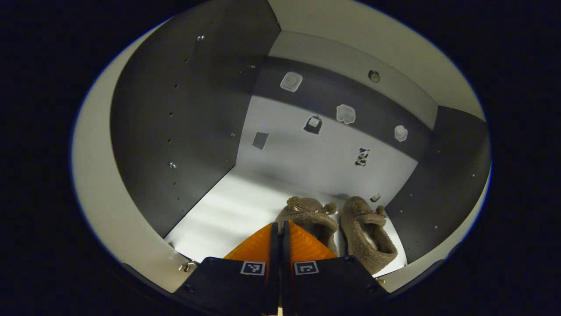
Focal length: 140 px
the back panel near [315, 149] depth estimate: 311 mm
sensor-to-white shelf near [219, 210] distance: 205 mm
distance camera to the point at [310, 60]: 223 mm
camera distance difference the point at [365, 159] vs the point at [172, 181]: 169 mm
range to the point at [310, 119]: 284 mm
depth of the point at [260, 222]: 212 mm
